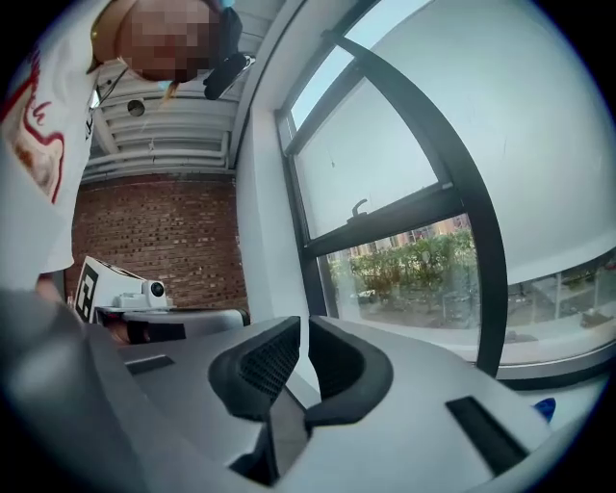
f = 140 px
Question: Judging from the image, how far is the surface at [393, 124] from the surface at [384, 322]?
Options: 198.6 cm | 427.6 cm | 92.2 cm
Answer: 92.2 cm

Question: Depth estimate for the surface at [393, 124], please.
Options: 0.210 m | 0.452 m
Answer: 0.452 m

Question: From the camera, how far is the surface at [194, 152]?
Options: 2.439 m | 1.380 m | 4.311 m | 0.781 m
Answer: 1.380 m

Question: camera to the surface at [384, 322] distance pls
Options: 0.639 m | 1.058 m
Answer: 0.639 m

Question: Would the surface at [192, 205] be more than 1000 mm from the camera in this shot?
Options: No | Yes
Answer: Yes

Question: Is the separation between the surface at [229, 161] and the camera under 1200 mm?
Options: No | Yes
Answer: No

